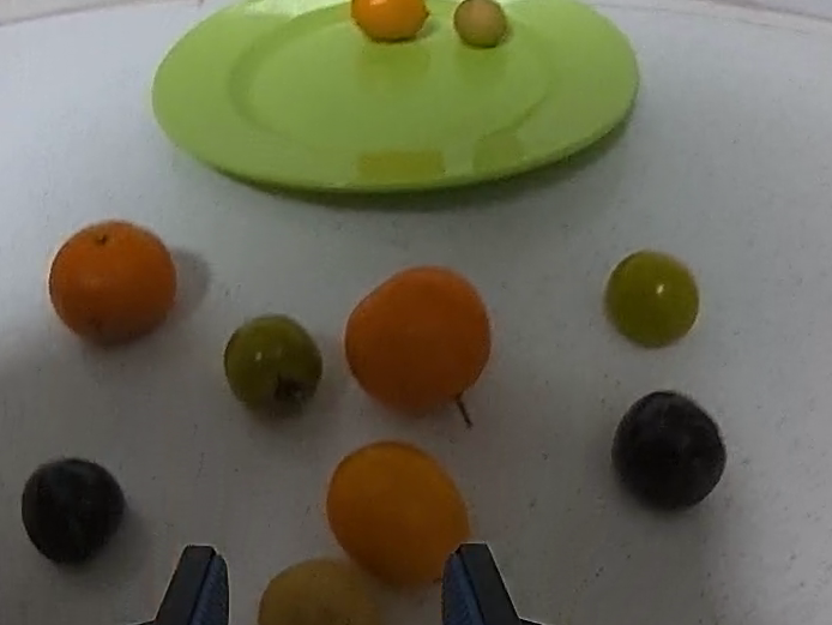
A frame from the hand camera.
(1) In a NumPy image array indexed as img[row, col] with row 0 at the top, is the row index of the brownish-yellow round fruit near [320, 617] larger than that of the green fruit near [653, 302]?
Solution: yes
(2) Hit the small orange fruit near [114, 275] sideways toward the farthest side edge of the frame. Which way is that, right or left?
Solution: right
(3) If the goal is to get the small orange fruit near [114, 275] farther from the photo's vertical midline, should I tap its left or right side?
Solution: right
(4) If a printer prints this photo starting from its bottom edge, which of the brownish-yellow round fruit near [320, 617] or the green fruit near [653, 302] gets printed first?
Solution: the brownish-yellow round fruit
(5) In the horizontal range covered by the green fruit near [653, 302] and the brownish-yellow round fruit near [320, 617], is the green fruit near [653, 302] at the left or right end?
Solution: right
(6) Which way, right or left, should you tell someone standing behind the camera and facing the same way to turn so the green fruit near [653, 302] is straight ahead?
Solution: right
